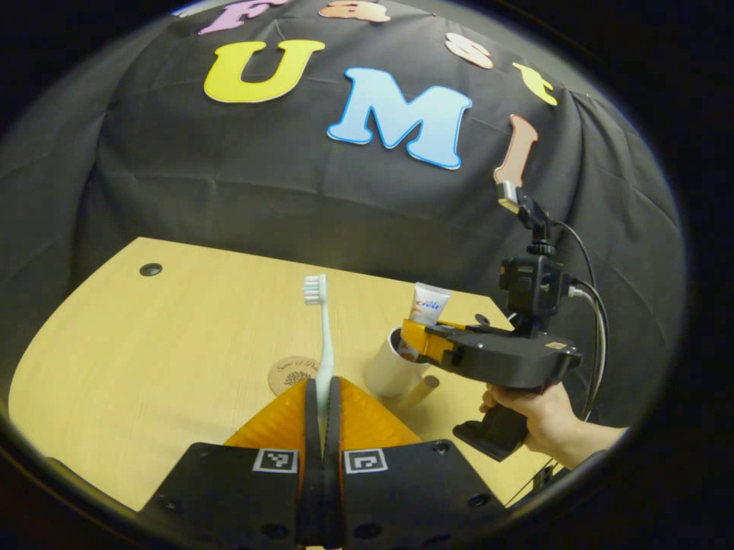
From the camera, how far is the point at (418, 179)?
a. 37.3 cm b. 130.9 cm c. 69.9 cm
c.
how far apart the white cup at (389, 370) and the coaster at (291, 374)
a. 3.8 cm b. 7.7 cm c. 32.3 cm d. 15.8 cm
d.
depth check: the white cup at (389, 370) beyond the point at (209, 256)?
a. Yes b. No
b.
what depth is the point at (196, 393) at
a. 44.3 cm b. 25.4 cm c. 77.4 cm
b.
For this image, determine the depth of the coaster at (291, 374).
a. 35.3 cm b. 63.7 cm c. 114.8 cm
a.
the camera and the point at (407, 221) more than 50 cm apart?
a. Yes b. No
a.
